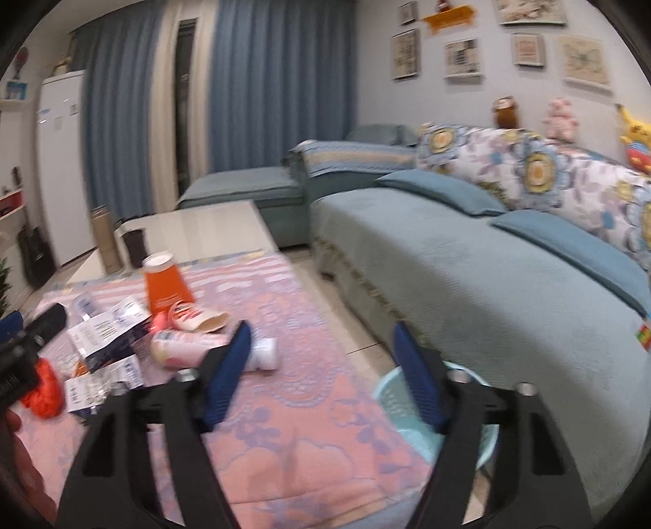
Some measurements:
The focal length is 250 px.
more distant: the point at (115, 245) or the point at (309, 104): the point at (309, 104)
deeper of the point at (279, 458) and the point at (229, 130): the point at (229, 130)
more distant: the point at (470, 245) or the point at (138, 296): the point at (470, 245)
